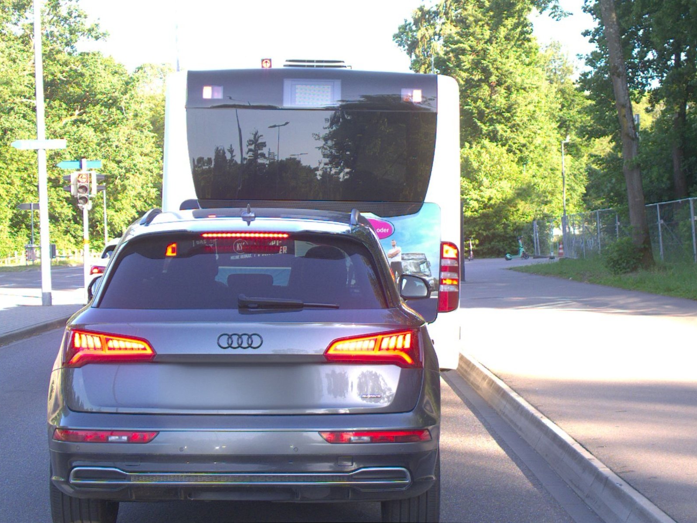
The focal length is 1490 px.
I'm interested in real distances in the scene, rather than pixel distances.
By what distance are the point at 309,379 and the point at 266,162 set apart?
6.04 m

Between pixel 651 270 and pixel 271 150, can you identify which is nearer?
pixel 271 150

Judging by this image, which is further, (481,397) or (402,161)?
(481,397)

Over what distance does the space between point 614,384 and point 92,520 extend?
23.2ft

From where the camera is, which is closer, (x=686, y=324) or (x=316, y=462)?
(x=316, y=462)

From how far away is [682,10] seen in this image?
4158cm

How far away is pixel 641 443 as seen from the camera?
31.8 ft

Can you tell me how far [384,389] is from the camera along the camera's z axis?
663 centimetres

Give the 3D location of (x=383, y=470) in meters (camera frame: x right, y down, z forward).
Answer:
(0.15, 0.90, 6.50)

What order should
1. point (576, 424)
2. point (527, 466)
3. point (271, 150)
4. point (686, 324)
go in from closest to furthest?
point (527, 466), point (576, 424), point (271, 150), point (686, 324)

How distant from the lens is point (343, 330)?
6.66 meters

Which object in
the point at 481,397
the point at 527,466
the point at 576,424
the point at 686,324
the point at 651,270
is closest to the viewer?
the point at 527,466

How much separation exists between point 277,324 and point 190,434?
61cm

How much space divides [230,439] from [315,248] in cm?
102

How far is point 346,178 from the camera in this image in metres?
12.4

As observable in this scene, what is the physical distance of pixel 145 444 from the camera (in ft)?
21.2

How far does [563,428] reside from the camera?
34.6 feet

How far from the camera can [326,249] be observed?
6.99 m

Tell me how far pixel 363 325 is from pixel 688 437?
397cm

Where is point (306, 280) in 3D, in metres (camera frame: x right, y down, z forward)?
(-0.19, 0.08, 6.81)

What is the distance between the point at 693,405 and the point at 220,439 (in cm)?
594

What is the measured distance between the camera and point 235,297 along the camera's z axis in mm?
6648

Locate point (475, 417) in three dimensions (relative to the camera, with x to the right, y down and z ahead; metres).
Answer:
(1.07, 1.30, 12.60)
